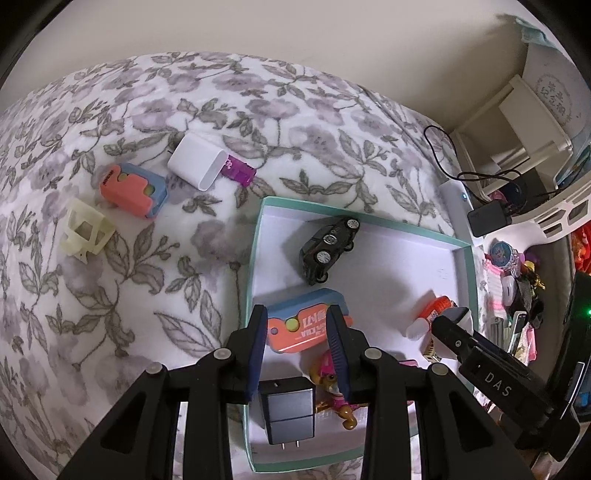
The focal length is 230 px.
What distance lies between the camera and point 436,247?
0.865 ft

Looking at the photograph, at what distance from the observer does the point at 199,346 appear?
161 mm

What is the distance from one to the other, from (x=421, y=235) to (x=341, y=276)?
0.119 m

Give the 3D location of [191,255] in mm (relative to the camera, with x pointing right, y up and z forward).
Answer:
(-88, -1, 179)

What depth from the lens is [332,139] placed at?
10.27 inches

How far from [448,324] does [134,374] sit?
0.263m

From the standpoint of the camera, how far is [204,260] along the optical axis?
18.1 cm

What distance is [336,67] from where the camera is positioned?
0.315m

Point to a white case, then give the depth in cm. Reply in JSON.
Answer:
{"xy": [196, 161], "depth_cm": 17.2}

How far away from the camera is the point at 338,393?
149 mm

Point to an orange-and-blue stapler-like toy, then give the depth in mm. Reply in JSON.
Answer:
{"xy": [307, 321], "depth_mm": 168}

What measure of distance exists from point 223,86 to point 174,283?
267 mm

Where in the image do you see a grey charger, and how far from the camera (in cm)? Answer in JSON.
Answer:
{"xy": [290, 410], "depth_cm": 13.8}

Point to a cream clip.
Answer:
(87,229)

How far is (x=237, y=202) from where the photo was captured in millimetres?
203

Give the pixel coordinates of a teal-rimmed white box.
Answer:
(255, 259)

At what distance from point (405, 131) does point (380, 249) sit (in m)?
0.255

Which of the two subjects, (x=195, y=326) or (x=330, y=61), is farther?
(x=330, y=61)

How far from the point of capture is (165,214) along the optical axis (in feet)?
0.592

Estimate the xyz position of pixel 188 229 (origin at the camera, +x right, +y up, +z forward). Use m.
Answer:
(-0.093, 0.022, 0.184)

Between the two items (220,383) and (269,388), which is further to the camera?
(269,388)

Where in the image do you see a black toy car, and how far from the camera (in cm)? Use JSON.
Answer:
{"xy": [327, 247], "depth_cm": 18.2}

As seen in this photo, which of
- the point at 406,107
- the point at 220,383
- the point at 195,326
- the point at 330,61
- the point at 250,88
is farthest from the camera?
the point at 406,107
